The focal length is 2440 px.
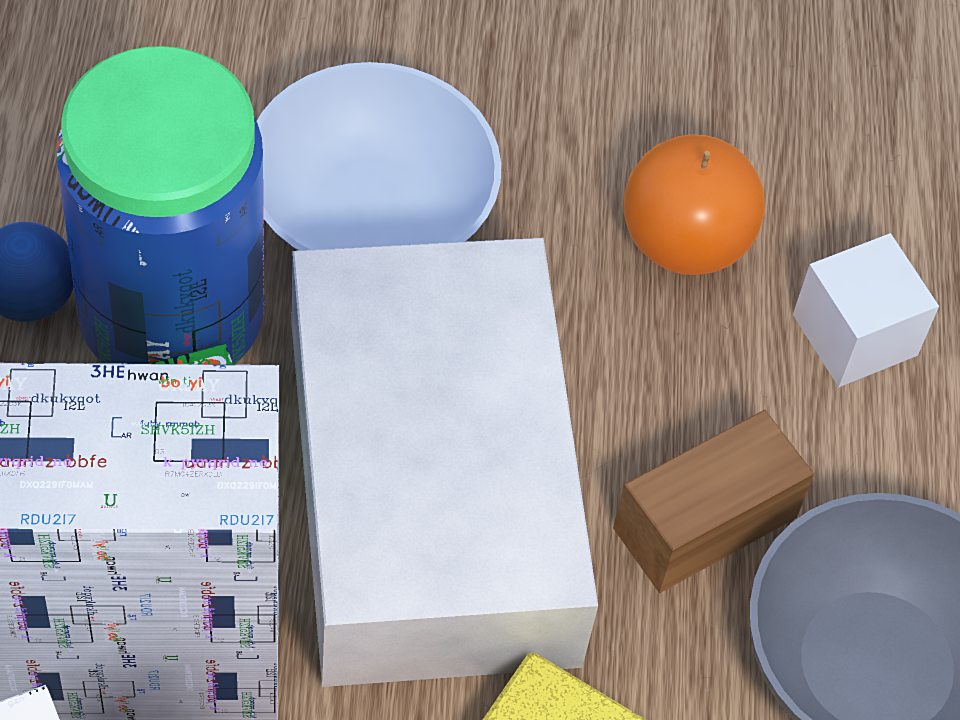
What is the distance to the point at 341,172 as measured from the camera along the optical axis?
110.2cm

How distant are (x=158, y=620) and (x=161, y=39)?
37.5 cm

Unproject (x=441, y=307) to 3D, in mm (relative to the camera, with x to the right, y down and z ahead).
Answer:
(-16, -22, 1002)

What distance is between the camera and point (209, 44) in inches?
44.84

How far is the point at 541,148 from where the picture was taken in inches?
44.16

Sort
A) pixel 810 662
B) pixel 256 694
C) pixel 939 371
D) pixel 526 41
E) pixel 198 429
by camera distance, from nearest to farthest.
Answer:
pixel 198 429 → pixel 256 694 → pixel 810 662 → pixel 939 371 → pixel 526 41

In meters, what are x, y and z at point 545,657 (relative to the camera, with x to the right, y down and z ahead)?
(0.026, 0.119, 0.975)

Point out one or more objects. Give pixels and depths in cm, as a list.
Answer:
- cube (864, 309): 103.9 cm
- ball (33, 272): 102.2 cm

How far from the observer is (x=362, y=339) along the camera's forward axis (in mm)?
992

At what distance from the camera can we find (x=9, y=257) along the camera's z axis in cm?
102.2

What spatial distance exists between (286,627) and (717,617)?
0.177 m

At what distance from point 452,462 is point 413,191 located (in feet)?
0.585

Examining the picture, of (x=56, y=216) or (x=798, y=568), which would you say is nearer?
(x=798, y=568)

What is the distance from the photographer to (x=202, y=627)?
858mm

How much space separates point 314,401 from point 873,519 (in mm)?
234

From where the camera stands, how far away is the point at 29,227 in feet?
3.384

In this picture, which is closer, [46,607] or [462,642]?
[46,607]

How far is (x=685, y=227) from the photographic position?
104.8 cm
